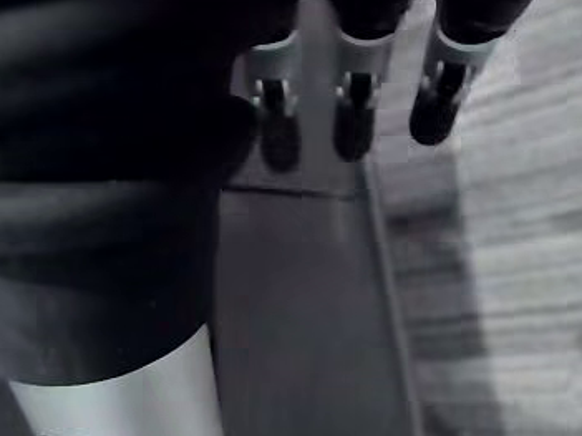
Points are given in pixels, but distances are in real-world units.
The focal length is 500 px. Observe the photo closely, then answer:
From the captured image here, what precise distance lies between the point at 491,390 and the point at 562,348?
0.324 feet

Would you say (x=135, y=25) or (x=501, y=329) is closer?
(x=135, y=25)

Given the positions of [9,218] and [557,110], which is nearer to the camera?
[9,218]

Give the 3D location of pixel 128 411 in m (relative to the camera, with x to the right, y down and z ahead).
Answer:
(-0.022, 0.026, 0.069)

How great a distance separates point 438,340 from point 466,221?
0.504 feet

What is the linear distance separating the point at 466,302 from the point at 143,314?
560 millimetres

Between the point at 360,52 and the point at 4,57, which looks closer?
the point at 4,57

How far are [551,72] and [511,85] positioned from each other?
4.1 cm

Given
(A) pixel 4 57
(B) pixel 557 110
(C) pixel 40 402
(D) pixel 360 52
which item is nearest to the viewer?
(A) pixel 4 57

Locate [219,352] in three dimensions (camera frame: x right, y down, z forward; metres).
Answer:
(-0.036, 0.069, 0.256)

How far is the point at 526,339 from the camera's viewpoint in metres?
0.530

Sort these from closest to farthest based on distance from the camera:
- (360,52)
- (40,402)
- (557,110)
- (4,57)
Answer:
1. (4,57)
2. (40,402)
3. (360,52)
4. (557,110)

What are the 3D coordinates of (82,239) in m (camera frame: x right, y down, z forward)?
(-0.022, 0.002, 0.055)

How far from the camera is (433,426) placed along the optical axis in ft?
1.994

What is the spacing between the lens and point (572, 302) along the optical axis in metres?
0.498

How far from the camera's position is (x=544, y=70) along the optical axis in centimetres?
49.9

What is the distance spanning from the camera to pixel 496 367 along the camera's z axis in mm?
552

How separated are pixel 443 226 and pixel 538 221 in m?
0.107

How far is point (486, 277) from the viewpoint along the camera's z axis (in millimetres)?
551

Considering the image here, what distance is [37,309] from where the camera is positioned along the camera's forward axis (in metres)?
0.060

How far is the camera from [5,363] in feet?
0.214

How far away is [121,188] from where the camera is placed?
0.180ft

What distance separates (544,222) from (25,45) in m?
0.551
